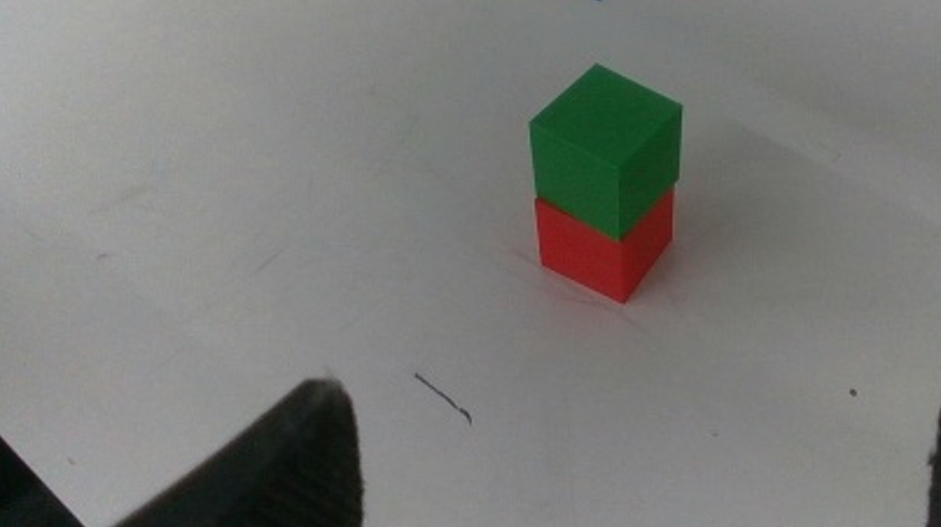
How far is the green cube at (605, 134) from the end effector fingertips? 345 mm
